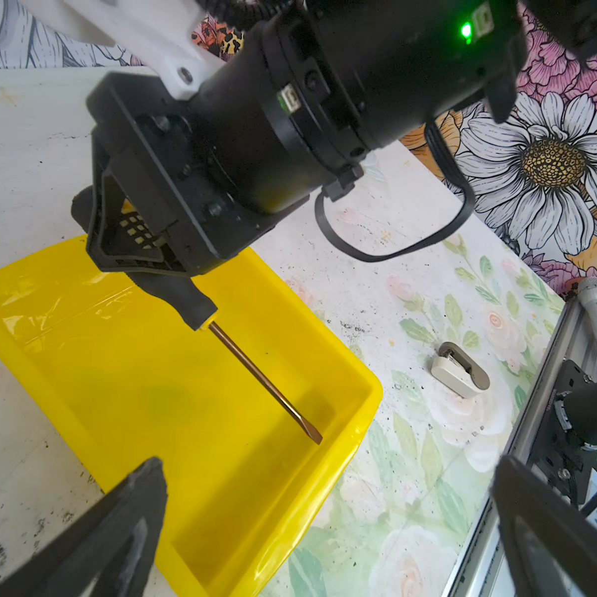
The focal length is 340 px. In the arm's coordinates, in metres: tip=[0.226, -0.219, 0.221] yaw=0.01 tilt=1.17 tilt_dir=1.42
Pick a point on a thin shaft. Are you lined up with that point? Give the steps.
Thin shaft: at (309, 428)
Going straight down, the gripper lands at: (229, 540)
Offset right in the image: about 0.041 m
Offset up in the image: about 0.063 m
Image right, in the arm's axes = (cos(yaw), sin(yaw)) = (cos(0.01), sin(0.01)) = (1.000, 0.010)
Image up, in the arm's axes = (-sin(yaw), cos(yaw)) = (-0.010, 1.000)
Move = offset right * image right + offset up * image up = 0.041 * (1.000, 0.010) + 0.063 * (-0.010, 1.000) = (0.040, 0.063) m
Goal = tip + move = (0.226, -0.219) + (0.040, 0.063) = (0.266, -0.156) m
Distance to move = sqrt(0.040^2 + 0.063^2) = 0.075 m
Lined up (within 0.02 m)? 0.075 >= 0.02, so no
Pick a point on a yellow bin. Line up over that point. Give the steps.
Yellow bin: at (140, 386)
Going straight down, the gripper lands at: (229, 540)
Offset right in the image: about -0.089 m
Offset up in the image: about 0.096 m
Image right, in the arm's axes = (cos(yaw), sin(yaw)) = (cos(0.01), sin(0.01)) = (1.000, 0.010)
Image up, in the arm's axes = (-sin(yaw), cos(yaw)) = (-0.010, 1.000)
Move = offset right * image right + offset up * image up = -0.089 * (1.000, 0.010) + 0.096 * (-0.010, 1.000) = (-0.090, 0.095) m
Goal = tip + move = (0.226, -0.219) + (-0.090, 0.095) = (0.136, -0.124) m
Distance to move = sqrt((-0.090)^2 + 0.095^2) = 0.131 m
Already lined up (within 0.02 m)? 0.131 >= 0.02, so no
